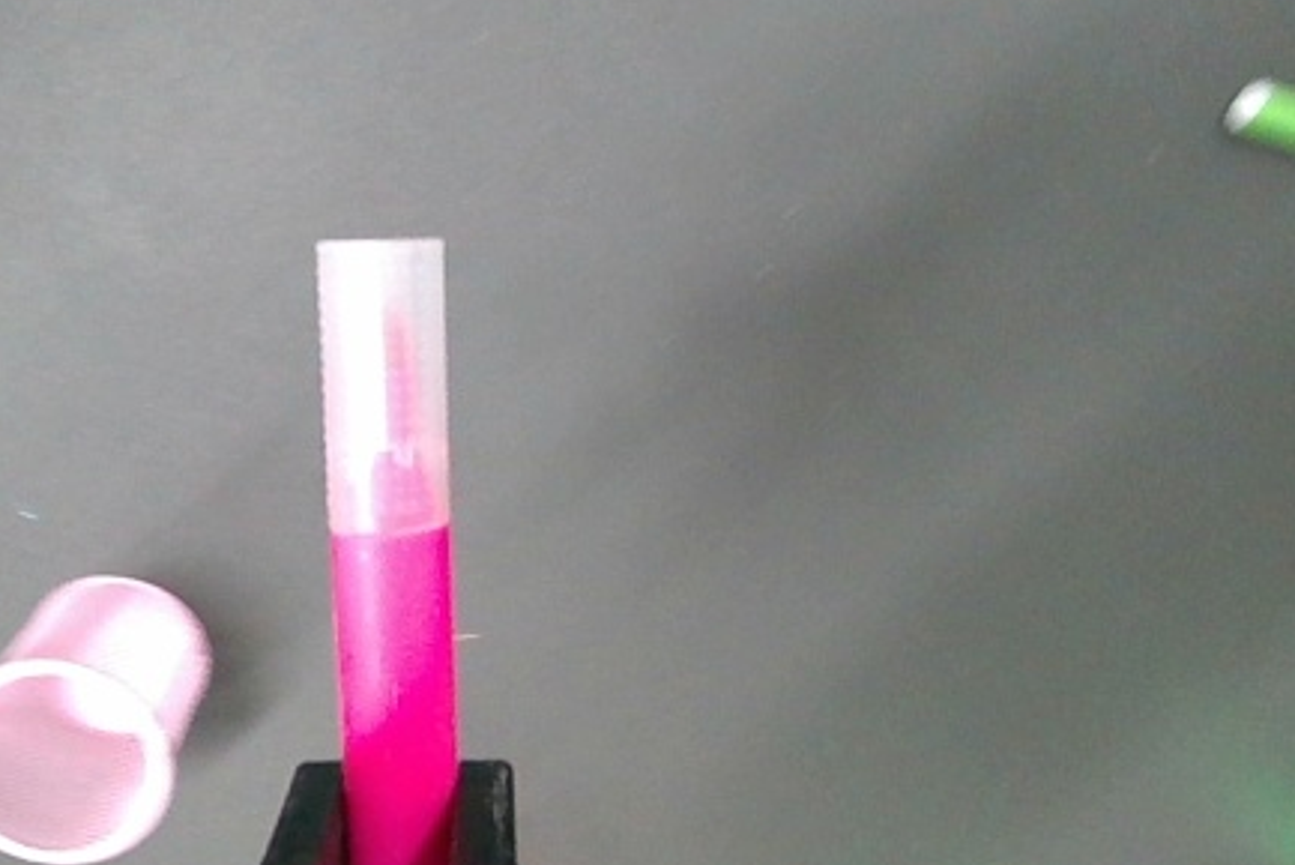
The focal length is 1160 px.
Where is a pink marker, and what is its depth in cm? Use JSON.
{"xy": [390, 585], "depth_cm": 14.1}
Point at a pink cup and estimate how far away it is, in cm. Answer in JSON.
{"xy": [67, 725], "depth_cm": 50.7}
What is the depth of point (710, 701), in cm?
56.5
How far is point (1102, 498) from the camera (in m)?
0.540
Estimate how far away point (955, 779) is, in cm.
57.9
